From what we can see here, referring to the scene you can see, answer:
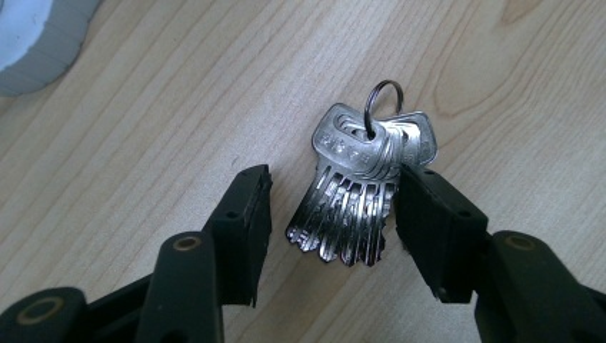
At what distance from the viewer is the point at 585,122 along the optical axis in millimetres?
111

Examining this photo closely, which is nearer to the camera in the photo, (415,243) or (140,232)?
(415,243)

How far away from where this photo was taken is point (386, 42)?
113mm

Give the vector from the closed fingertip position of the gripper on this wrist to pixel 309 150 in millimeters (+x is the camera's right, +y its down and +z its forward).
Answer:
(-8, -14, 0)

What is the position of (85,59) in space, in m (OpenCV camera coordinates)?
(-0.081, -0.042, 0.115)

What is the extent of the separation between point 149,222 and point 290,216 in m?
0.052

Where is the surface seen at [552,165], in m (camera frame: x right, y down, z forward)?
(0.090, -0.002, 0.110)

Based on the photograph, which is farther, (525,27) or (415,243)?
(525,27)

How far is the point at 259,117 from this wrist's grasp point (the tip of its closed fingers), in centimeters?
3.7

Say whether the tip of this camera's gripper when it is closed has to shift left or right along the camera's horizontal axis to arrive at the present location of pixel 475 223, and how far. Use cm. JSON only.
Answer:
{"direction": "right", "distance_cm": 2.7}

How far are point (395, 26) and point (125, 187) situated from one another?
11.5 centimetres

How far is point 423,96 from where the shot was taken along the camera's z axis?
4.41 inches

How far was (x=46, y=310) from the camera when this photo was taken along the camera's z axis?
51 mm

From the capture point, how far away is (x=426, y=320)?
0.358 feet

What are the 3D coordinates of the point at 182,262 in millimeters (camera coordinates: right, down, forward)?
(-24, 18, 61)

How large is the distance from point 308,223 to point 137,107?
0.075m

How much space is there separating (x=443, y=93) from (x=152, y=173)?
0.110 metres

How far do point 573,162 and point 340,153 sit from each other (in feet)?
0.278

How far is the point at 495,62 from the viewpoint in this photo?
112 mm

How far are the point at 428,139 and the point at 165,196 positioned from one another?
0.095 m

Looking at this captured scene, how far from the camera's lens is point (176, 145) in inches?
4.45

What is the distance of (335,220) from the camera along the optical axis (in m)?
0.094

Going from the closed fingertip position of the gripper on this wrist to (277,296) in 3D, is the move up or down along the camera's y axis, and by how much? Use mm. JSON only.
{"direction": "down", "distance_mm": 38}

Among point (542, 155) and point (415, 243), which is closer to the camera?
point (415, 243)

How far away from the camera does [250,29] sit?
4.49 inches
